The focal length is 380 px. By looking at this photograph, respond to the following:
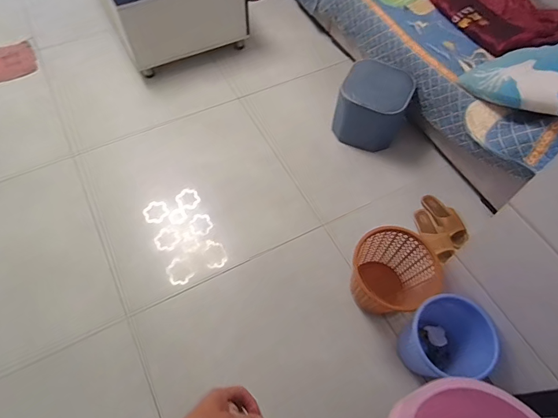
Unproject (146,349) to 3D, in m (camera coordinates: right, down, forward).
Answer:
(-0.460, 0.487, 1.318)

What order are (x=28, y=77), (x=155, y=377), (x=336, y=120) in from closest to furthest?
(x=155, y=377)
(x=336, y=120)
(x=28, y=77)

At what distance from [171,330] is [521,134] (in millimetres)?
1392

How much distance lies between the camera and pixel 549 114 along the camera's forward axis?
1201 mm

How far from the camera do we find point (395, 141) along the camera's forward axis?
174.5 centimetres

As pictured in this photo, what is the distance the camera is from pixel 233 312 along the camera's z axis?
58.14 inches

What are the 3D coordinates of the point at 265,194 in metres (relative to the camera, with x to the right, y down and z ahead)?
(-0.059, -0.063, 1.634)

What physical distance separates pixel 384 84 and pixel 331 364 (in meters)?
1.163

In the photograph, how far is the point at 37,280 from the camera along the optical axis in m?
1.401

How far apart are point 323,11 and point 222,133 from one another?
33.86 inches

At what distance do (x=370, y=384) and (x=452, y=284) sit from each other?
0.465 meters

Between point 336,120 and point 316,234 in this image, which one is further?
point 336,120

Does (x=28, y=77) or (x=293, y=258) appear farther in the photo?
(x=28, y=77)

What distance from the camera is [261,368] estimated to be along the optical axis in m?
1.416

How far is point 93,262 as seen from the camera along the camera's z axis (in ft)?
4.768

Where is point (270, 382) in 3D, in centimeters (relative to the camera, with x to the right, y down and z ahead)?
(-3.2, 63.8, 139.9)

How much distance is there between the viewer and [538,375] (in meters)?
1.059

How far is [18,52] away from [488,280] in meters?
2.423

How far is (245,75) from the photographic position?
2032 millimetres

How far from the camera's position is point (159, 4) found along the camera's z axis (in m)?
1.810

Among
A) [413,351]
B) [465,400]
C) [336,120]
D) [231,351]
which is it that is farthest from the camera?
[336,120]

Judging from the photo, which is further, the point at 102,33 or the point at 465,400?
the point at 102,33

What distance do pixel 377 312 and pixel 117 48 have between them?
1885 mm
